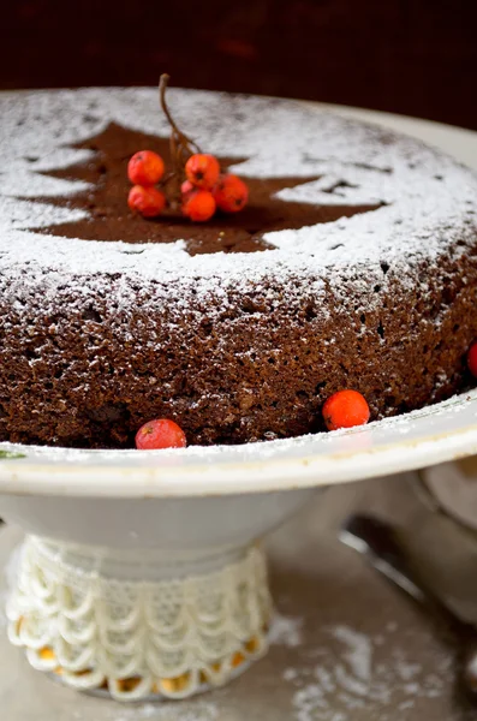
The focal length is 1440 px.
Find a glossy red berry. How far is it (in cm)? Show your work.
Location: (160, 435)
Edges: (136, 436), (184, 434)
Size in pixels = √((184 - 136)² + (436 - 434)²) = 48 px
Actual size ≈ 1.2 cm
Distance from the camera = focal length × actual size / size in pixels = 1440 × 1.2 / 48 = 36.0 cm
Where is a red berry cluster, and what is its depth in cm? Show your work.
Location: (183, 179)
Edges: (133, 155), (244, 207)
Size in pixels = √((244 - 133)² + (207 - 155)²) = 123 px
Actual size ≈ 3.3 cm
Distance from the camera = focal length × actual size / size in pixels = 1440 × 3.3 / 123 = 38.6 cm
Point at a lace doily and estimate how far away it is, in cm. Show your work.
Location: (137, 624)
Edges: (7, 617), (264, 631)
Size in pixels = √((264 - 7)² + (631 - 617)²) = 257 px
Actual size ≈ 8.0 cm
Distance from the camera = focal length × actual size / size in pixels = 1440 × 8.0 / 257 = 44.8 cm
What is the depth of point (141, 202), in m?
0.39
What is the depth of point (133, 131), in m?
0.47
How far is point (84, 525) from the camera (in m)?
0.40
